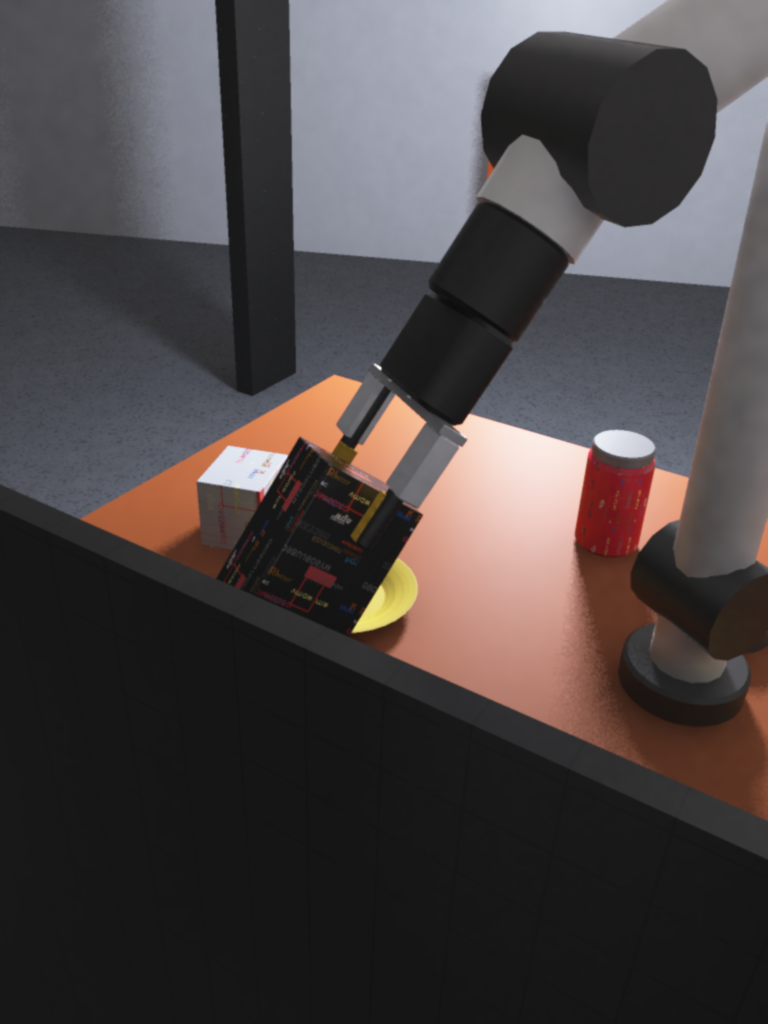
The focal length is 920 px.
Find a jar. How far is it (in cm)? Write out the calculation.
Position in the image: (615, 493)
Endpoints: (602, 555), (627, 431)
Apparent size = sqrt((627 - 602)^2 + (555 - 431)^2) = 126 px
Real size ≈ 14.8 cm
Distance = focal length * real size / apparent size = 920 * 14.8 / 126 = 108.1 cm
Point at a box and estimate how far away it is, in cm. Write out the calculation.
Position in the image: (317, 541)
Endpoints: (258, 506), (383, 579)
Apparent size = sqrt((383 - 258)^2 + (579 - 506)^2) = 145 px
Real size ≈ 9.5 cm
Distance = focal length * real size / apparent size = 920 * 9.5 / 145 = 60.3 cm
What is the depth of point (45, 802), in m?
0.733
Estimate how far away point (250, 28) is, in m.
2.553
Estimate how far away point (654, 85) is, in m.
0.484
